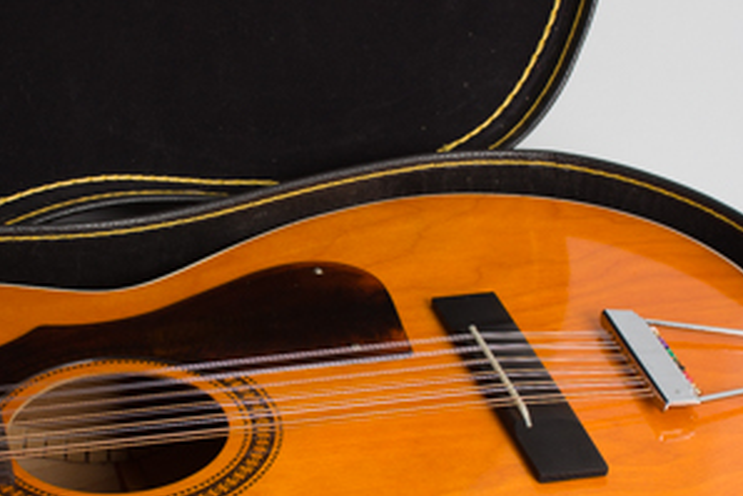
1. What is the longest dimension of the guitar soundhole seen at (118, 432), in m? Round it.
0.10 m
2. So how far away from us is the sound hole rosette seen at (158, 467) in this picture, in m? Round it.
0.82 m
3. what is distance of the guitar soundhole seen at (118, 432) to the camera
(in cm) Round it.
80 cm
